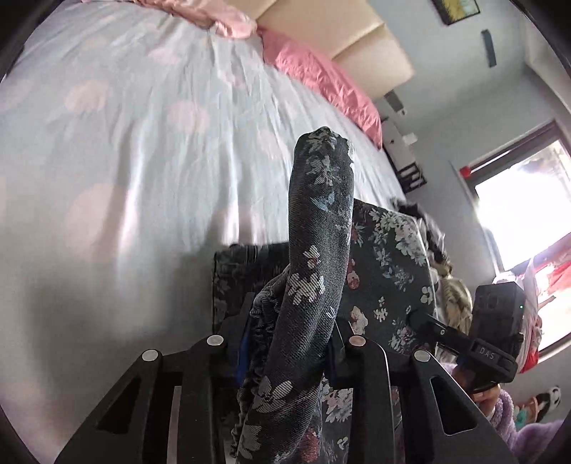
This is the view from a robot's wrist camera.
> Give the depth of pixel 194,402 relative to the camera. Measure in cm.
4.7 cm
> In terms of distance to the camera, which is greater: pixel 426,227 or pixel 223,337?
pixel 426,227
> which one closer to camera, pixel 302,115 or pixel 353,97?
pixel 302,115
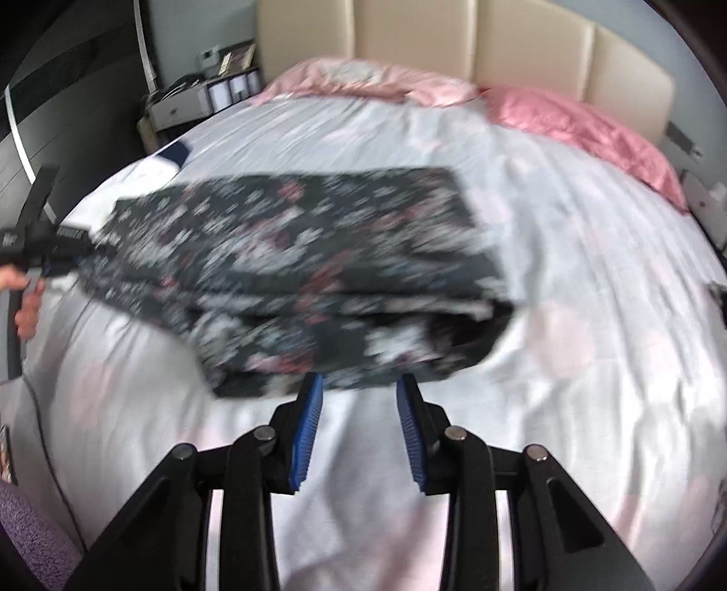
> Give the depth of pixel 333,488 relative to the camera. Measure in cm.
13.2 cm
> In terms of distance to the camera, which is greater: pixel 165,441 or pixel 381,536?
pixel 165,441
> which one closer to camera, pixel 287,110 or pixel 290,457?
pixel 290,457
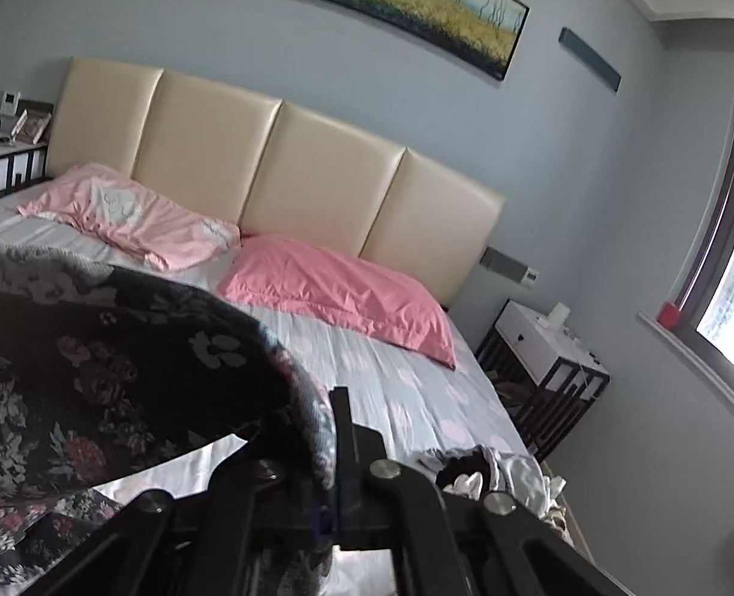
> Give the depth of pixel 346,176 relative to the camera. Measure in cm.
126.8 cm
> In terms of distance to the camera, which is greater: pixel 370,543 or pixel 153,93?
pixel 153,93
> which one closer to camera, pixel 448,415 or pixel 323,89?
pixel 448,415
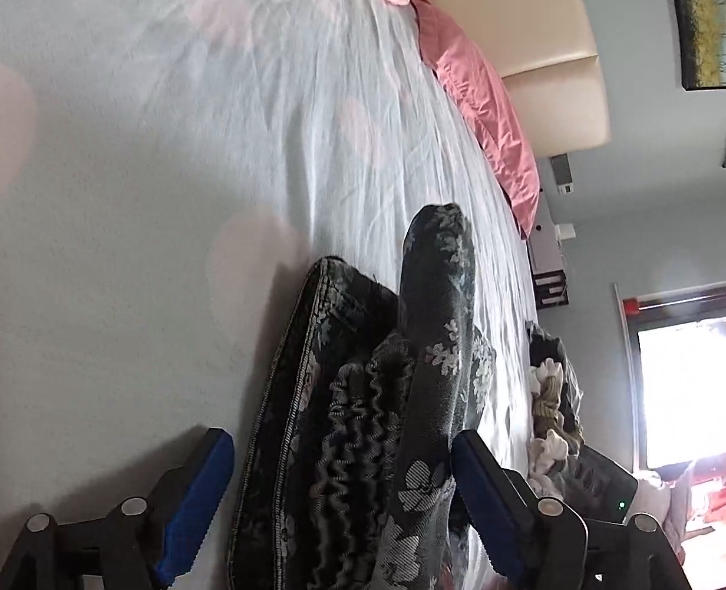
> Give the depth of pixel 479,450 relative to the camera. Measure in cm.
9.8 cm
> In terms of distance to the camera, which is greater: pixel 614,142 or pixel 169,487?
pixel 614,142
> which one closer to camera, pixel 380,26 or pixel 597,170?
pixel 380,26
